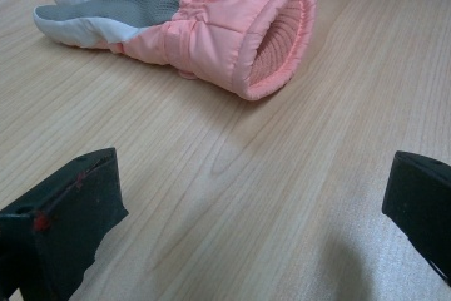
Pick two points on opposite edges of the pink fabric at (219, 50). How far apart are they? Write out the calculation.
True size ≈ 12.6 cm
Edges: (112, 50), (303, 50)
Size in pixels = 303 − 112 = 191 px
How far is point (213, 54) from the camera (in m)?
0.135
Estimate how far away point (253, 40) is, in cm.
12.6
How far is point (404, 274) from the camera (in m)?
0.100
